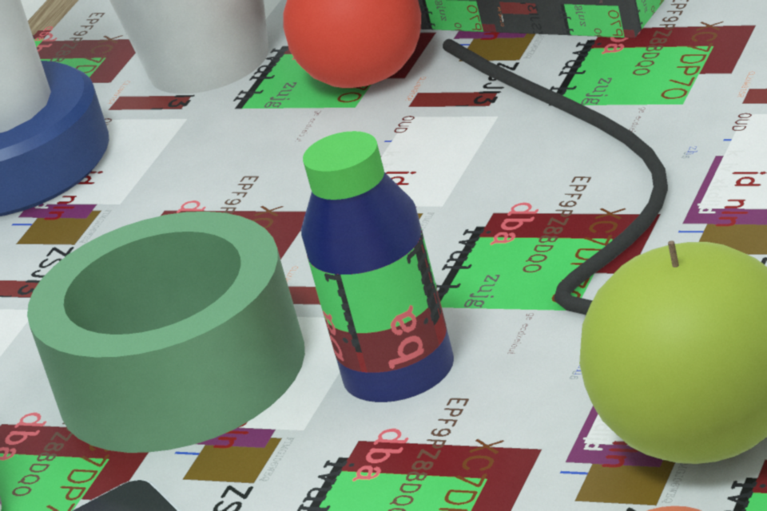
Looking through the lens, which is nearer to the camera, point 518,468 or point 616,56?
point 518,468

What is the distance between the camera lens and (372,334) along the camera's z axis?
107.1 cm

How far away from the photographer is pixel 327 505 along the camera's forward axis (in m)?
1.038

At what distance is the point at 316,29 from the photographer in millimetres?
1290

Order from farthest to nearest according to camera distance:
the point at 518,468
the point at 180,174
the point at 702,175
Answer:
the point at 180,174 > the point at 702,175 > the point at 518,468

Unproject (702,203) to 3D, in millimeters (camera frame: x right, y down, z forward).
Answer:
(138, -23, 1163)

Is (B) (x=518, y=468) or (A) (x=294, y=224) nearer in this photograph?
(B) (x=518, y=468)

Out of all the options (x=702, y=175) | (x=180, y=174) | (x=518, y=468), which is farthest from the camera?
(x=180, y=174)

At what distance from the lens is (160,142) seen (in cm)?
132.4

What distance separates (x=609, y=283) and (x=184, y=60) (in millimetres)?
412

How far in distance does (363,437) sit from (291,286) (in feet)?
0.425

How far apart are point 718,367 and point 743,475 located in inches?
2.22

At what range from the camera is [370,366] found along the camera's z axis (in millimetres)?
1080

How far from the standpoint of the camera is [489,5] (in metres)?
1.335

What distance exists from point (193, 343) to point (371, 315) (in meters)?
0.072

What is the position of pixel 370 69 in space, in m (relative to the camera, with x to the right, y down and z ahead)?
(-0.006, -0.090, 1.298)

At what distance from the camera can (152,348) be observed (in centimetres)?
107.1

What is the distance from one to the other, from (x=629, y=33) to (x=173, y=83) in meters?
0.233

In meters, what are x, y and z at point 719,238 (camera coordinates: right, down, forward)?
(0.142, -0.007, 1.137)

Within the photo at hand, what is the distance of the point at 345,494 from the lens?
104.1cm

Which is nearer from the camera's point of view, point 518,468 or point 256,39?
point 518,468

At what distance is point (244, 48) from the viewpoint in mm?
1356

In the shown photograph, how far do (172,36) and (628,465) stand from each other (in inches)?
16.61
